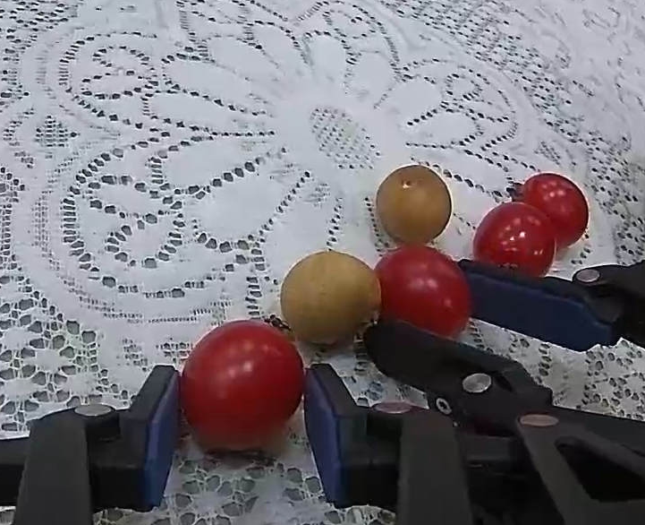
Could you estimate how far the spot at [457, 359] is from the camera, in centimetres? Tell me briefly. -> 16.5 cm.
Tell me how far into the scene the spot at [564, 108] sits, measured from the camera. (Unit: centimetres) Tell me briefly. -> Approximately 34.5 cm.
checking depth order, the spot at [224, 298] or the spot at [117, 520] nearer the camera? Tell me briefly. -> Should be the spot at [117, 520].
